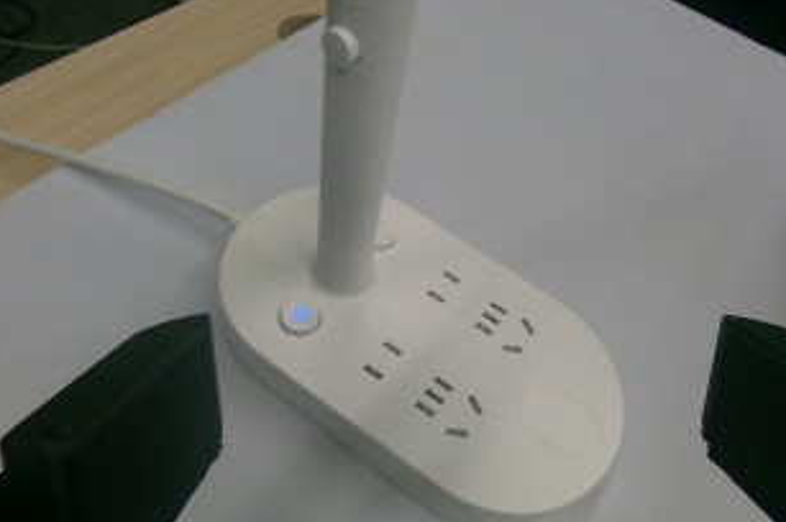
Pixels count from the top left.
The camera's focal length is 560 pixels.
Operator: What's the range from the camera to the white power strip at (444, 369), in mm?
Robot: 216 millimeters
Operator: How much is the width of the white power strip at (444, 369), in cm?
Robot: 9.9 centimeters
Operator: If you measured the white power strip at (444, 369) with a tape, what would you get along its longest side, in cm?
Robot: 17.3 centimeters
